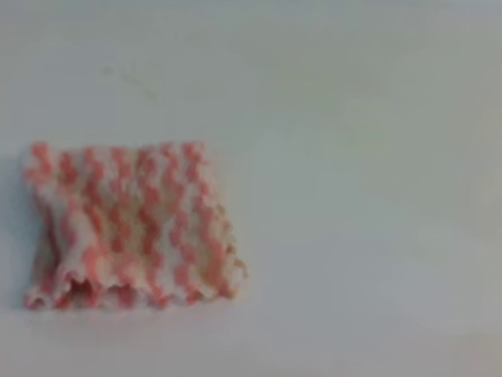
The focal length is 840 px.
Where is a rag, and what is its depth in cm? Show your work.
Pixel: (131, 226)
Edge pixels: (44, 226), (231, 224)
Size in the image = sqrt((231 - 44)**2 + (226 - 224)**2) = 187 px
True size ~ 8.8 cm
Depth = focal length * true size / size in the image = 840 * 8.8 / 187 = 39.5 cm
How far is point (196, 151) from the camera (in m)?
0.45
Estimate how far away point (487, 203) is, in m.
0.44
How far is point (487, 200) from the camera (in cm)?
44.3
